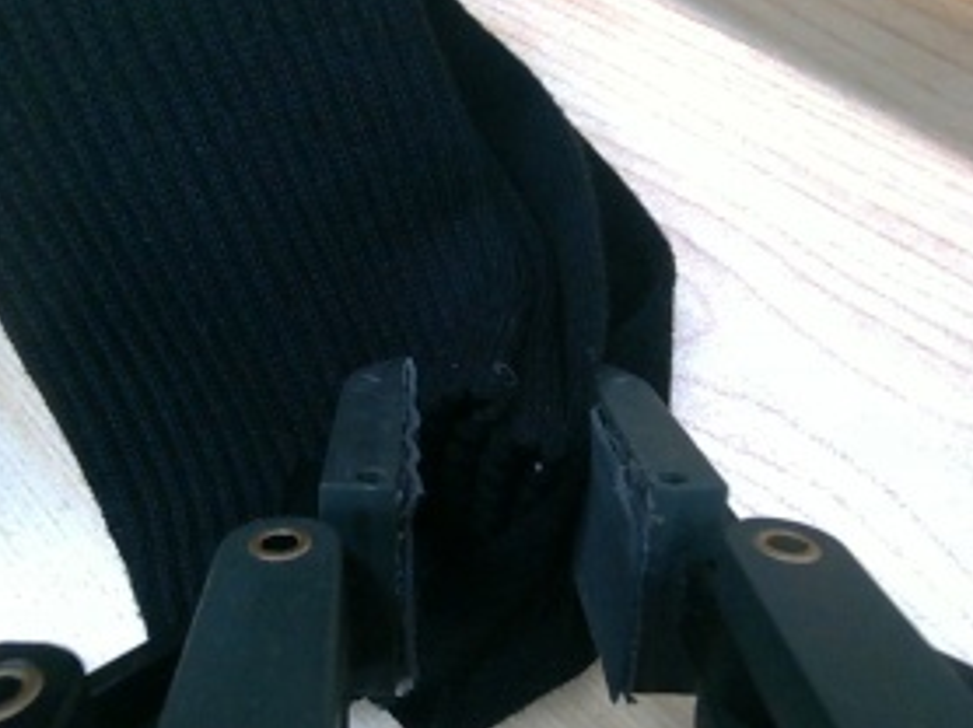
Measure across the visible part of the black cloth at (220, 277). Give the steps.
Actual size ≈ 7.6 cm
Edge pixels: (41, 386), (538, 86)
Size in the image = √((538 − 41)² + (386 − 86)²) = 581 px
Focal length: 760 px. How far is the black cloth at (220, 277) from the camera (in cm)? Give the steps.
Distance = focal length × actual size ÷ size in the image = 760 × 7.6 ÷ 581 = 9.9 cm
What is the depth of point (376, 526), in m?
0.069
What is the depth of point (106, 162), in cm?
8.7
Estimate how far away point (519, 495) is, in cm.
9.2
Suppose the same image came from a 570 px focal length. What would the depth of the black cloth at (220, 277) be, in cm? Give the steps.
Distance = focal length × actual size ÷ size in the image = 570 × 7.6 ÷ 581 = 7.5 cm
